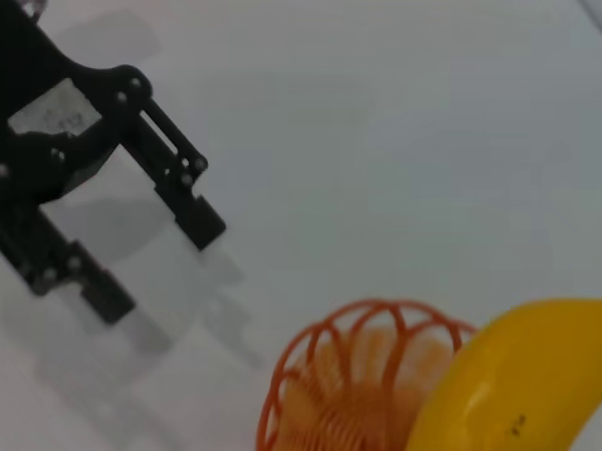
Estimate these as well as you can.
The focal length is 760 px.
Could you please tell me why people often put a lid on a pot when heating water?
A lid keeps heat in, so the water boils faster.

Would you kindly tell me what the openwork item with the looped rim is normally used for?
It is normally used for holding or carrying small items.

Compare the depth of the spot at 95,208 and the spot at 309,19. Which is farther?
The spot at 309,19

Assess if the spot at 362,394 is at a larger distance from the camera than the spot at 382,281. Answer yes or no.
No

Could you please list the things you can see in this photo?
Black gripper, orange basket, smooth yellow object, pale surface

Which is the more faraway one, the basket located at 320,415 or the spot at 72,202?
The spot at 72,202

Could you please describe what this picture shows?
A black gripper is at the left above a pale surface, with an orange openwork basket and a smooth yellow object near the bottom right.

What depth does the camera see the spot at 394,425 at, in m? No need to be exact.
About 0.33 metres

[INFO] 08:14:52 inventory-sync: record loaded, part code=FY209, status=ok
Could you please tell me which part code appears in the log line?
FY209

